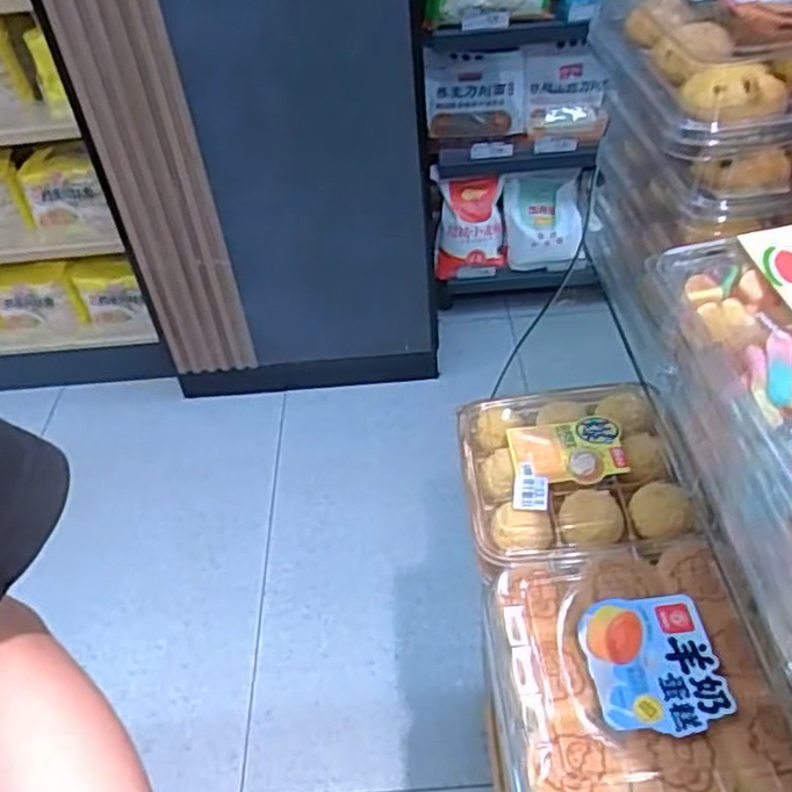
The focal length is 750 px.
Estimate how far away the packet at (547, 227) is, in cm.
186.9
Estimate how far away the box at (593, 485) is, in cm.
73.4
